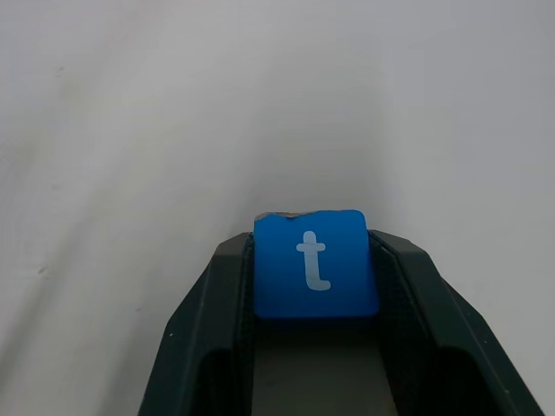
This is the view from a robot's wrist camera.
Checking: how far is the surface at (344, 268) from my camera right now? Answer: Around 0.086 m.
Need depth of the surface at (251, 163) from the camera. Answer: Around 0.124 m.
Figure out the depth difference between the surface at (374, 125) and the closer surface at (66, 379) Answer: Estimated 0.050 m.
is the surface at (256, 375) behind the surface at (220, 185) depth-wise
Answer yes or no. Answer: No
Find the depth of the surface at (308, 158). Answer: I'd estimate 0.126 m.
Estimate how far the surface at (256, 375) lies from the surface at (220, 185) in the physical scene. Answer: 0.060 m or so.
